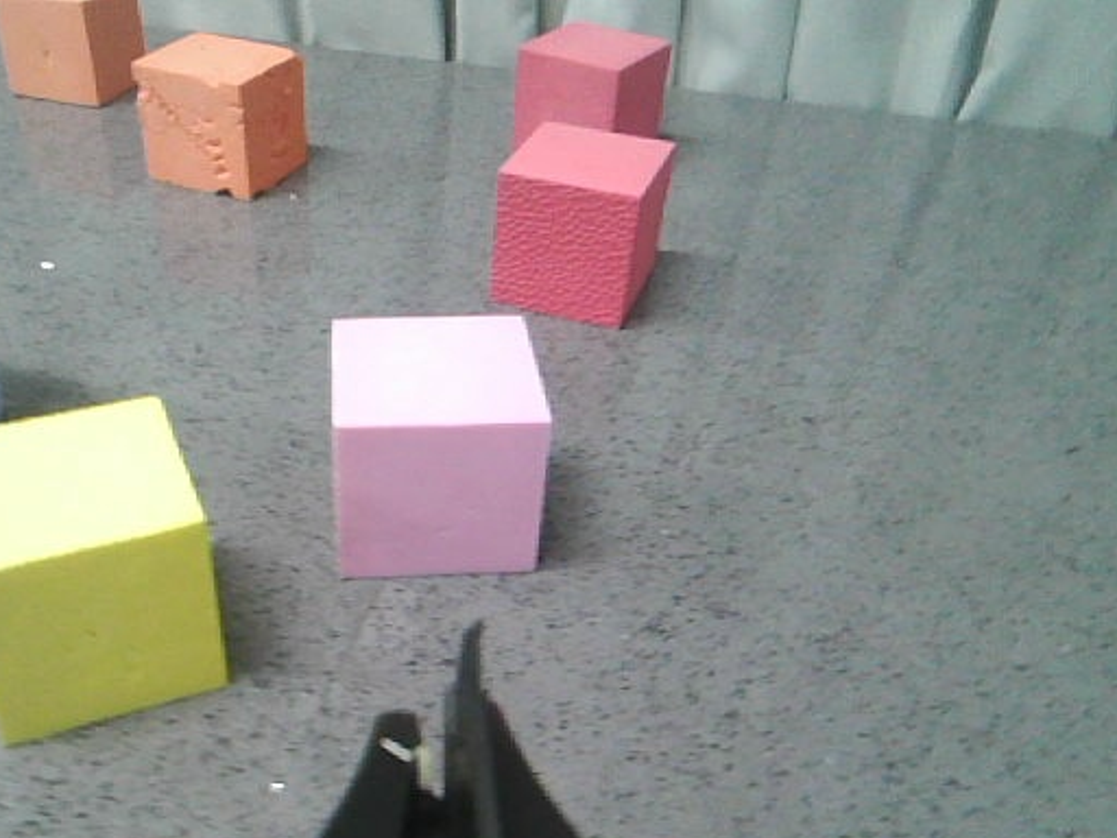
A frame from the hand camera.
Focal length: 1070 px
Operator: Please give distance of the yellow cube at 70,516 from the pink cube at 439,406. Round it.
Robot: about 4 in
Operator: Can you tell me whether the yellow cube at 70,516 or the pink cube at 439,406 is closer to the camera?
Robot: the yellow cube
